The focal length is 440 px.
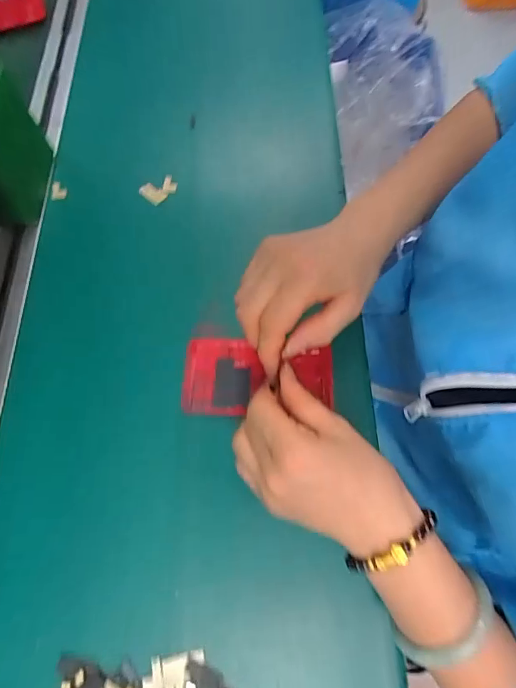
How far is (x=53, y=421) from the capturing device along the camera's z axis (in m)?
0.76

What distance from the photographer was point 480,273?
0.27 metres

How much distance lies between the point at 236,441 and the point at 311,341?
84 mm

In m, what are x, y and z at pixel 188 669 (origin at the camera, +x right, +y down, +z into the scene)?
(-0.046, 0.211, 0.320)

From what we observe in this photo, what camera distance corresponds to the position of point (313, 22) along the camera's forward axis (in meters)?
0.67

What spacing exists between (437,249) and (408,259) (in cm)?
12.9

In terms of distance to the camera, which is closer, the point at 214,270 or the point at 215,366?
the point at 215,366

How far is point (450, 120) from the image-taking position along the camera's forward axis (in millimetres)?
350

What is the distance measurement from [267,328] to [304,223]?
817 millimetres

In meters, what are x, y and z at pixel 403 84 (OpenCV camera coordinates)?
(0.245, -0.439, 0.697)

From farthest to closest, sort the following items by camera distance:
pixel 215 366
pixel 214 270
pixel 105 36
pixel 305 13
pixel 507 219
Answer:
1. pixel 214 270
2. pixel 105 36
3. pixel 305 13
4. pixel 215 366
5. pixel 507 219

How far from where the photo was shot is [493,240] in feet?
0.86

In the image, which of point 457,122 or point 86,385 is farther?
point 86,385

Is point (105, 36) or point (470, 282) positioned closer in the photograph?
point (470, 282)

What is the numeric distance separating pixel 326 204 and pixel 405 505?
2.860ft

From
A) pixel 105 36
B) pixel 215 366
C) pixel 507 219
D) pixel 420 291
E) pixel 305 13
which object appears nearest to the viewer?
pixel 507 219

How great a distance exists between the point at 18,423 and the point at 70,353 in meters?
0.13

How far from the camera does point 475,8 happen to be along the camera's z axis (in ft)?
4.79

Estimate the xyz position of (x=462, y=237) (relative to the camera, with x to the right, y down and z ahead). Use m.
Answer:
(0.135, -0.071, 0.284)

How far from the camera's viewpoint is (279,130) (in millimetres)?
836

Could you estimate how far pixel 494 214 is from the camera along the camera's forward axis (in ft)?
0.87

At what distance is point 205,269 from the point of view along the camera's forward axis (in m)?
1.04

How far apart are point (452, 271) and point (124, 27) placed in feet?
2.50
